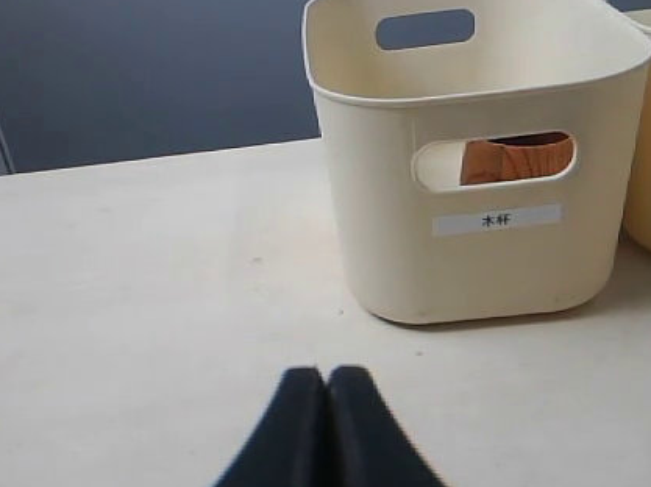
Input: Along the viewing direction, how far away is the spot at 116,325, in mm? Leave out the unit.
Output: 494
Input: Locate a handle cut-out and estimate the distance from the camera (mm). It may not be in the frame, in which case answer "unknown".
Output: 517,161, 516 millimetres
